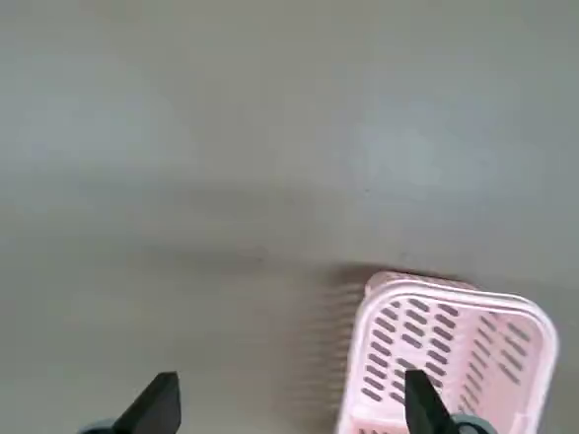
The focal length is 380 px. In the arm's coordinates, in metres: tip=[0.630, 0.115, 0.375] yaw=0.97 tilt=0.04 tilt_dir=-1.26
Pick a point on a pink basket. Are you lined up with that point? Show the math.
Pink basket: at (454, 294)
Spot straight below the gripper: (318, 238)
Error right in the image ~ 0.135 m
Error up in the image ~ -0.035 m
Image right, in the arm's axes = (cos(yaw), sin(yaw)) = (cos(0.97), sin(0.97)) = (0.565, 0.825)
Image up, in the arm's axes = (-sin(yaw), cos(yaw)) = (-0.825, 0.565)
Move = error right * image right + error up * image up = 0.135 * (0.565, 0.825) + (-0.035) * (-0.825, 0.565) = (0.105, 0.092) m
Target = tip + move = (0.630, 0.115) + (0.105, 0.092) = (0.735, 0.207) m
Length of the move = sqrt(0.105**2 + 0.092**2) = 0.140 m
Lined up (within 0.02 m)? 0.140 >= 0.02, so no
